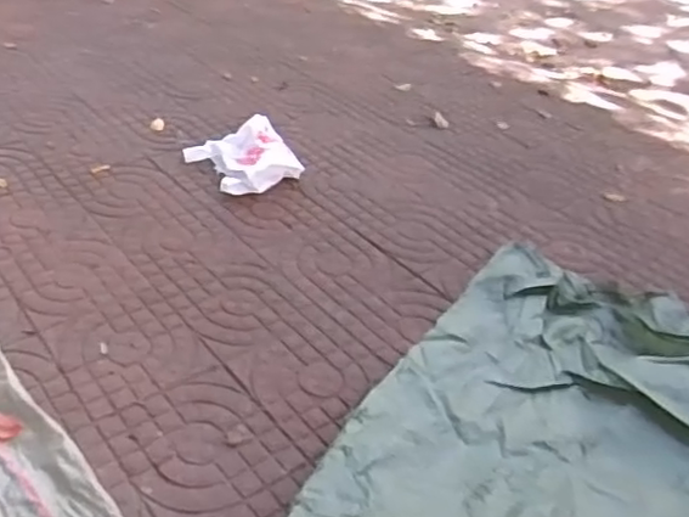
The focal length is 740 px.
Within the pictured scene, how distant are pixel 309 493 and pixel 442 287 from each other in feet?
1.867

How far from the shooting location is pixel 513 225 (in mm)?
1679

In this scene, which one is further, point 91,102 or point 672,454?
point 91,102

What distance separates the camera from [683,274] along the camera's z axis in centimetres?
162.9

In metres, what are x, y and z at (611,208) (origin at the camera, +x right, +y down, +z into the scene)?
(0.602, -0.125, 1.799)

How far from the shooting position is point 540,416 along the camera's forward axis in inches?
49.29

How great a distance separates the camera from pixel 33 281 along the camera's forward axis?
136.2 centimetres

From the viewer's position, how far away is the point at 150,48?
2.247 m

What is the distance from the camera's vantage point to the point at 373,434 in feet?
3.785

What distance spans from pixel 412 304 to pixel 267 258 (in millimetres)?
316

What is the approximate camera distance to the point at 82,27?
2286mm

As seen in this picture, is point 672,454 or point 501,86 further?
point 501,86

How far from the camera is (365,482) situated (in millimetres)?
1088

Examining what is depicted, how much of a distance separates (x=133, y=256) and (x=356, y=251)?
459 mm

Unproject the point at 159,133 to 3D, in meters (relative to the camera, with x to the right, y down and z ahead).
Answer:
(-0.480, -0.325, 1.853)

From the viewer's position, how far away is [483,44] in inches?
107.02

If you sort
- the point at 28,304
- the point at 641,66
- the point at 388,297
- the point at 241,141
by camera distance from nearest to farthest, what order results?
the point at 28,304 → the point at 388,297 → the point at 241,141 → the point at 641,66

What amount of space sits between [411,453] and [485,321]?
0.351 metres

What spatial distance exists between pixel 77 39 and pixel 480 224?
1416 mm

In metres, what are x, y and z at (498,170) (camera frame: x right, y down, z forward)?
(0.376, -0.226, 1.902)

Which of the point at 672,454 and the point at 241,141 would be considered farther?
the point at 241,141

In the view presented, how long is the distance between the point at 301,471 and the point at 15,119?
125.5 cm

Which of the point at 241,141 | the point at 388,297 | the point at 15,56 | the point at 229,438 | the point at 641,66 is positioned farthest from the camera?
the point at 641,66
